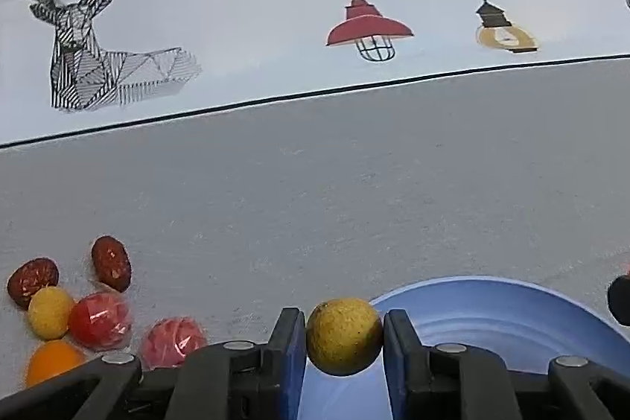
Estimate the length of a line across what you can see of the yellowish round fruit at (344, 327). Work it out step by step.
True span ≈ 2.1 cm
Edges: (344, 298), (344, 377)
Span in the image = 377 - 298 = 79 px
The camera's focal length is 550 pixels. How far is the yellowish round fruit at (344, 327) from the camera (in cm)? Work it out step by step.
Distance from the camera = focal length · true span / span in the image = 550 · 2.1 / 79 = 14.6 cm
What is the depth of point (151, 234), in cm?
31.7
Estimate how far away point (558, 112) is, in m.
0.440
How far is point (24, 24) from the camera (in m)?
0.407
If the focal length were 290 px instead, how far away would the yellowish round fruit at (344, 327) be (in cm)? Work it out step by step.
Distance from the camera = focal length · true span / span in the image = 290 · 2.1 / 79 = 7.7 cm
